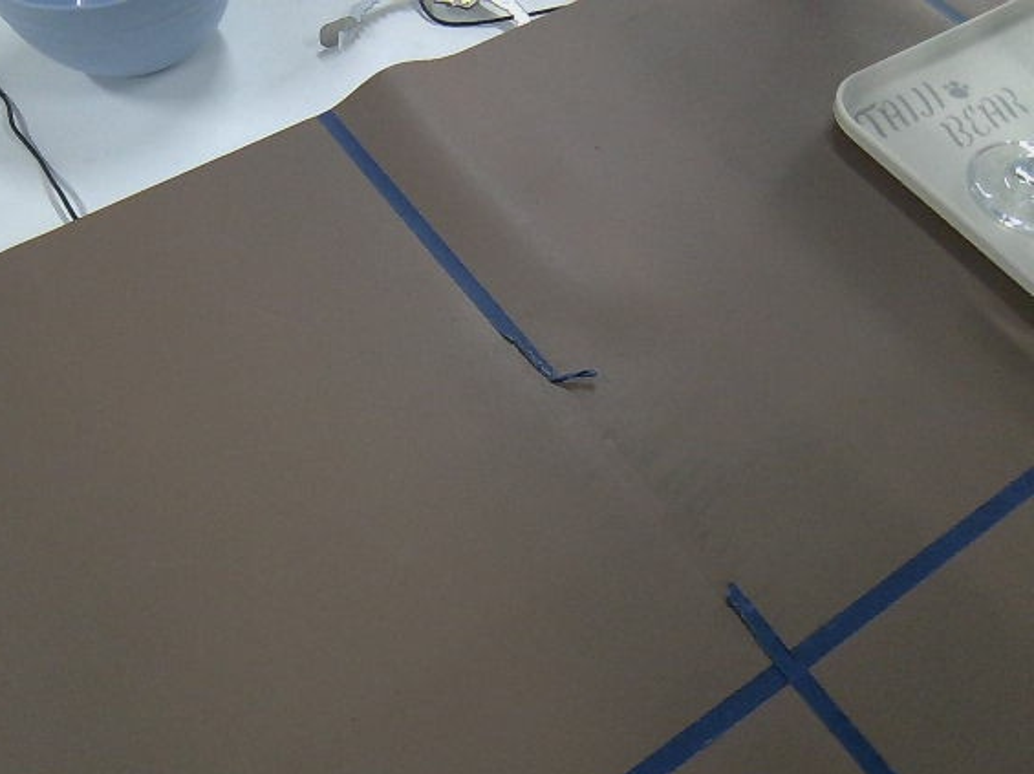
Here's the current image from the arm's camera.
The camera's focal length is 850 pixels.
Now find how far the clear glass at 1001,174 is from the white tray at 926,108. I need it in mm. 63
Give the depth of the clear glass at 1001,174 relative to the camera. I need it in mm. 487
